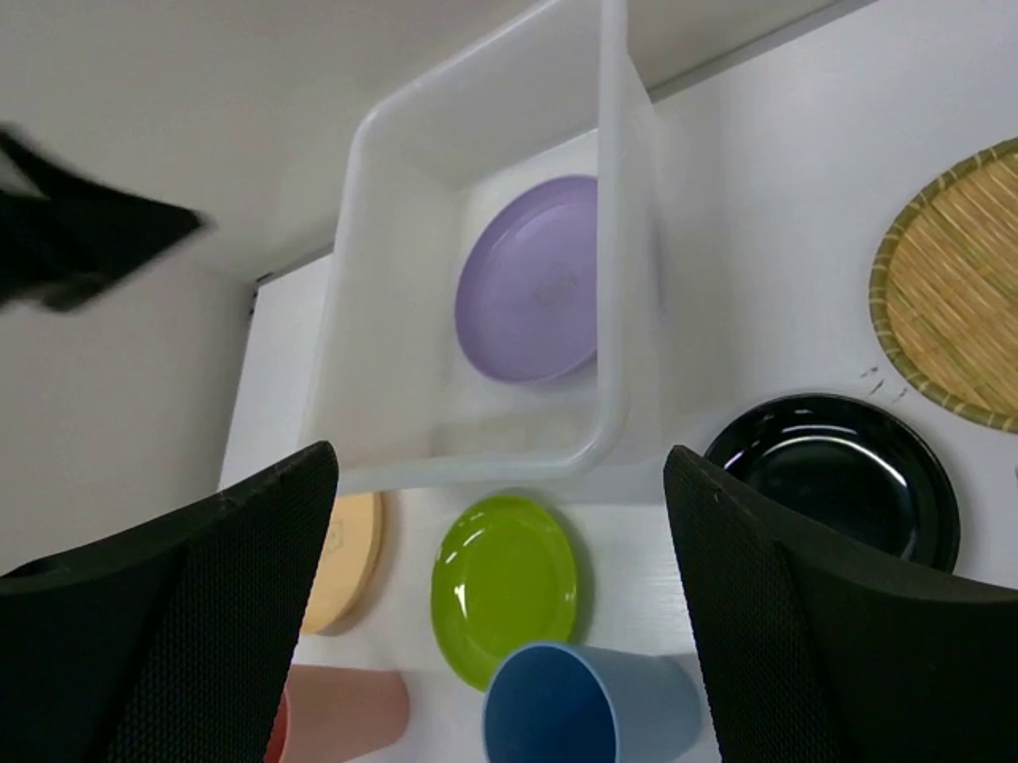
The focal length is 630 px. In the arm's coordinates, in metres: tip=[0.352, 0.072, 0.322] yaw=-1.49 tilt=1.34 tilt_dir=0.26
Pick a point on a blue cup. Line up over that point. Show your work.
Blue cup: at (563, 703)
Spot straight below the gripper: (835, 569)
Gap right in the image ≈ -0.149 m
Gap up in the image ≈ -0.073 m
Image right, in the arm's axes = (cos(yaw), sin(yaw)) = (cos(-1.49), sin(-1.49)) = (0.081, -0.997)
Image up, in the arm's axes = (-sin(yaw), cos(yaw)) = (0.997, 0.081)
Move = gap right × image right + gap up × image up = -0.149 × (0.081, -0.997) + (-0.073) × (0.997, 0.081) = (-0.085, 0.143) m
Target = tip + move = (0.352, 0.072) + (-0.085, 0.143) = (0.267, 0.215) m
Distance to move = √((-0.085)² + 0.143²) = 0.166 m
Lined up before moving (within 0.02 m)? 0.166 ≥ 0.02, so no
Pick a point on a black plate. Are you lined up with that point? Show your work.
Black plate: at (835, 460)
Spot straight below the gripper: (835, 569)
Gap right in the image ≈ 0.014 m
Gap up in the image ≈ 0.063 m
Image right, in the arm's axes = (cos(yaw), sin(yaw)) = (cos(-1.49), sin(-1.49)) = (0.081, -0.997)
Image up, in the arm's axes = (-sin(yaw), cos(yaw)) = (0.997, 0.081)
Move = gap right × image right + gap up × image up = 0.014 × (0.081, -0.997) + 0.063 × (0.997, 0.081) = (0.064, -0.009) m
Target = tip + move = (0.352, 0.072) + (0.064, -0.009) = (0.416, 0.063) m
Distance to move = √(0.064² + (-0.009)²) = 0.065 m
Lined up (within 0.02 m)? 0.065 ≥ 0.02, so no
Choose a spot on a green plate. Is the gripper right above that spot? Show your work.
Green plate: at (503, 576)
Spot straight below the gripper: (835, 569)
Gap right in the image ≈ -0.249 m
Gap up in the image ≈ 0.011 m
Image right, in the arm's axes = (cos(yaw), sin(yaw)) = (cos(-1.49), sin(-1.49)) = (0.081, -0.997)
Image up, in the arm's axes = (-sin(yaw), cos(yaw)) = (0.997, 0.081)
Move = gap right × image right + gap up × image up = -0.249 × (0.081, -0.997) + 0.011 × (0.997, 0.081) = (-0.009, 0.249) m
Target = tip + move = (0.352, 0.072) + (-0.009, 0.249) = (0.343, 0.321) m
Distance to move = √((-0.009)² + 0.249²) = 0.249 m
Lined up (within 0.02 m)? 0.249 ≥ 0.02, so no
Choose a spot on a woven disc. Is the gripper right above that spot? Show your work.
Woven disc: at (945, 269)
Spot straight below the gripper: (835, 569)
Gap right in the image ≈ 0.096 m
Gap up in the image ≈ 0.164 m
Image right, in the arm's axes = (cos(yaw), sin(yaw)) = (cos(-1.49), sin(-1.49)) = (0.081, -0.997)
Image up, in the arm's axes = (-sin(yaw), cos(yaw)) = (0.997, 0.081)
Move = gap right × image right + gap up × image up = 0.096 × (0.081, -0.997) + 0.164 × (0.997, 0.081) = (0.171, -0.082) m
Target = tip + move = (0.352, 0.072) + (0.171, -0.082) = (0.523, -0.010) m
Distance to move = √(0.171² + (-0.082)²) = 0.190 m
Lined up (within 0.02 m)? 0.190 ≥ 0.02, so no
